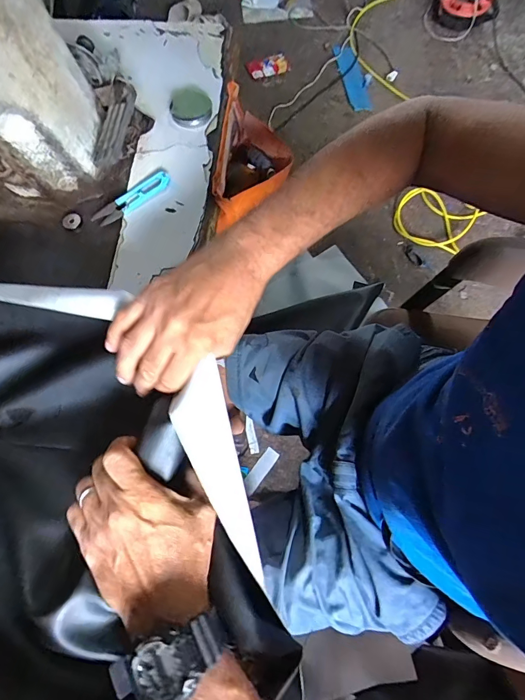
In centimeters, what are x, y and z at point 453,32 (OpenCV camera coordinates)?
(76.6, -127.1, 155.5)

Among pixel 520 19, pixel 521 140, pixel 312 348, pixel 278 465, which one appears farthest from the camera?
pixel 520 19

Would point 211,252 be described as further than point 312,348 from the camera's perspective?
No

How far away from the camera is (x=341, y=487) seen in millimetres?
518

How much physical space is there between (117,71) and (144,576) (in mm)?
595

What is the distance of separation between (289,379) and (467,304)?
908 millimetres

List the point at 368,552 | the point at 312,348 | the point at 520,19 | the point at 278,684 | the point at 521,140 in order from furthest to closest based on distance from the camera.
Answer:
the point at 520,19, the point at 312,348, the point at 368,552, the point at 278,684, the point at 521,140

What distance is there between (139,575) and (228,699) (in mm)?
100

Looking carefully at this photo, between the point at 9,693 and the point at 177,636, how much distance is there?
148 millimetres

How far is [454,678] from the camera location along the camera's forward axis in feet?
2.656

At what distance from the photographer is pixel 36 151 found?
1.294 feet

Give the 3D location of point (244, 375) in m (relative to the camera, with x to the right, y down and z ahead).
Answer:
(-0.027, 0.038, 0.590)

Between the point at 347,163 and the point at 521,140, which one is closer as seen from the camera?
the point at 521,140

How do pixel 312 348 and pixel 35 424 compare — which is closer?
pixel 35 424

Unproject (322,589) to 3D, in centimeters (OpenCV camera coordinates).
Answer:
(7.7, 30.7, 49.7)

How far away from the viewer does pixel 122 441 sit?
0.328 metres

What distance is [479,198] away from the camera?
332 millimetres

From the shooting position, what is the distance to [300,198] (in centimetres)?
33.9

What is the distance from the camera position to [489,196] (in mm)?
322

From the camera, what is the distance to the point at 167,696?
9.94 inches

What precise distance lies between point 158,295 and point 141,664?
26.0 centimetres

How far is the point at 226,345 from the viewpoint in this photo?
335 mm

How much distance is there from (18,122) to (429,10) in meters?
1.949
